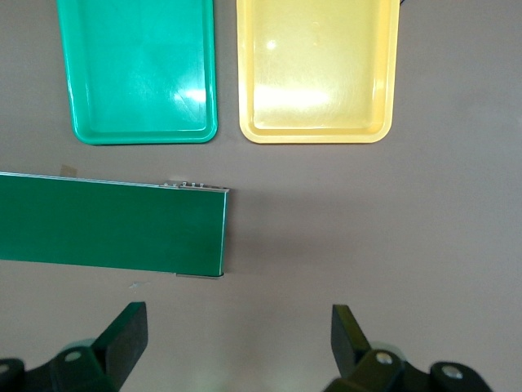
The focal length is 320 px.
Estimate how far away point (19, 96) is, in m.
0.557
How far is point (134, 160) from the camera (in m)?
0.580
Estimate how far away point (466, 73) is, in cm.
55.5
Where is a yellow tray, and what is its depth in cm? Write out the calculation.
Pixel: (318, 57)
Edge pixels: (239, 71), (394, 71)
Apparent span = 394 − 239 = 155 px
Actual span ≈ 26.3 cm
Distance = focal length × actual span / apparent span = 320 × 26.3 / 155 = 54.3 cm
